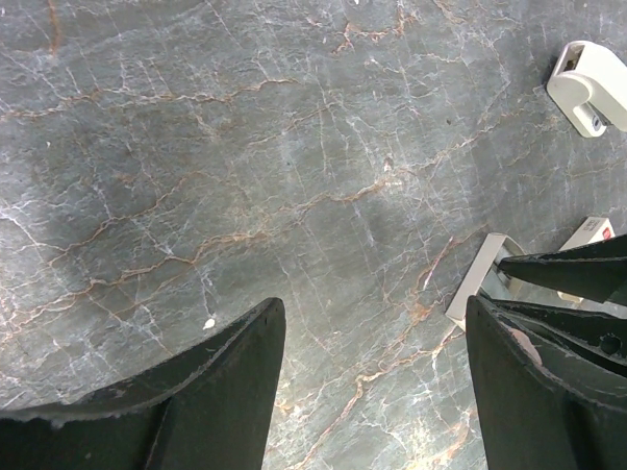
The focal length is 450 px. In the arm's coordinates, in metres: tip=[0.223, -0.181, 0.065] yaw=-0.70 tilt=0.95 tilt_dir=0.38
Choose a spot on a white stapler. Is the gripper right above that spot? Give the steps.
White stapler: pixel (594, 88)
Where the gripper would land: (300, 285)
Offset right in the image ≈ 0.171 m
Offset up in the image ≈ 0.102 m
Image right, in the arm's axes = (cos(yaw), sin(yaw)) = (cos(-0.70), sin(-0.70)) = (0.765, -0.644)
Image up, in the arm's axes = (-sin(yaw), cos(yaw)) = (0.644, 0.765)
Move = offset right × image right + offset up × image up = 0.171 × (0.765, -0.644) + 0.102 × (0.644, 0.765) = (0.197, -0.032) m
Target = tip + move = (0.223, -0.181) + (0.197, -0.032) = (0.420, -0.213) m
Distance to move = √(0.197² + (-0.032)²) = 0.200 m
Lined up (within 0.02 m)? 0.200 ≥ 0.02, so no
